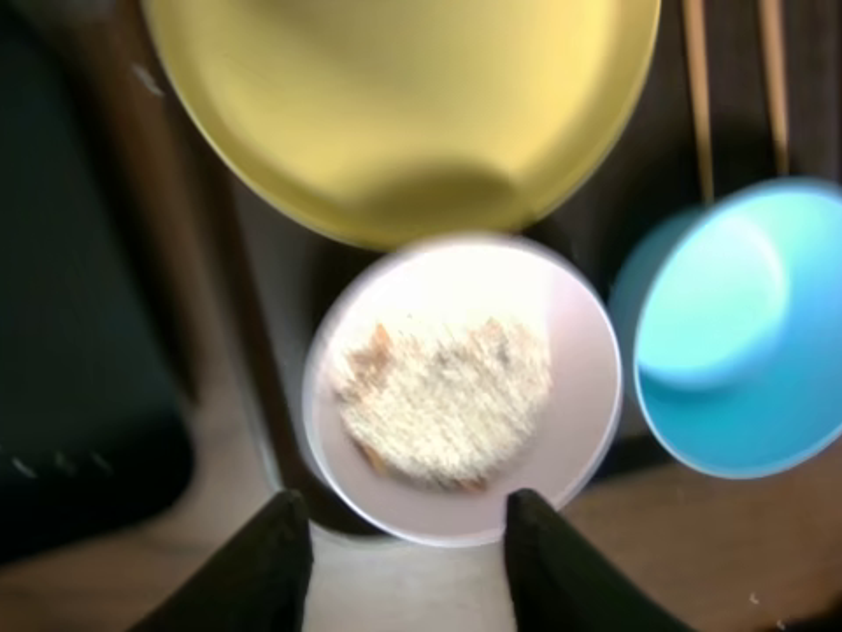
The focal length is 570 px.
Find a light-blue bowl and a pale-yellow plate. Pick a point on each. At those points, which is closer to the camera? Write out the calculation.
Light-blue bowl: pixel (756, 295), depth: about 26.1 cm
Pale-yellow plate: pixel (414, 120), depth: about 22.2 cm
Depths: 22.2 < 26.1
Closer to the camera: pale-yellow plate
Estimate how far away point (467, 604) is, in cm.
28.4
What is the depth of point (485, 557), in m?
0.279
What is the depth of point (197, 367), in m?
0.233
